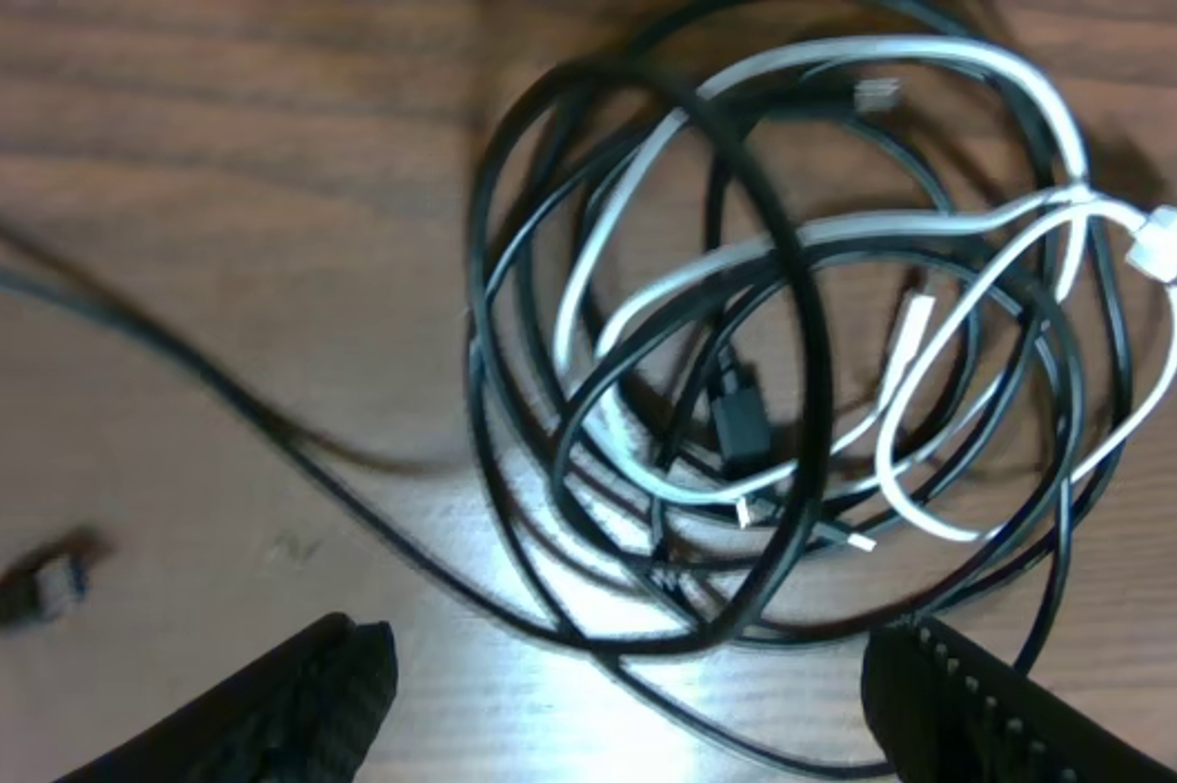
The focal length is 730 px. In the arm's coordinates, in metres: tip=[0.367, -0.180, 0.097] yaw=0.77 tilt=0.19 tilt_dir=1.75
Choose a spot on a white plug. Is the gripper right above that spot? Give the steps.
White plug: pixel (1169, 236)
Where the gripper would land: (590, 425)
Error right in the picture ≈ 0.133 m
Error up in the picture ≈ 0.049 m
Picture right, in the arm's axes = (cos(yaw), sin(yaw)) = (cos(0.77), sin(0.77)) = (0.718, 0.696)
Picture up, in the arm's axes = (-sin(yaw), cos(yaw)) = (-0.696, 0.718)
Move = error right * picture right + error up * picture up = 0.133 * (0.718, 0.696) + 0.049 * (-0.696, 0.718) = (0.061, 0.128) m
Goal = tip + move = (0.367, -0.180) + (0.061, 0.128) = (0.428, -0.052) m
Distance to move = sqrt(0.061^2 + 0.128^2) = 0.142 m
Lined up (within 0.02 m)? 0.142 >= 0.02, so no
